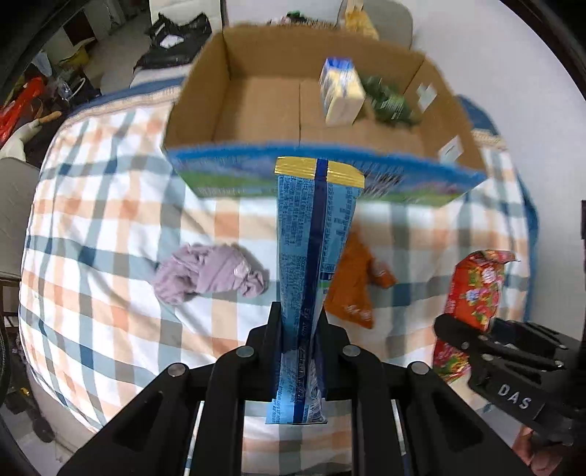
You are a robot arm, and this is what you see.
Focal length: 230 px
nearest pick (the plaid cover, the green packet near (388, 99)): the plaid cover
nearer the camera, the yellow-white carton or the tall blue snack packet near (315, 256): the tall blue snack packet
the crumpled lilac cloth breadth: 52 millimetres
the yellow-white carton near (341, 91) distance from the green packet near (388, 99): 106 millimetres
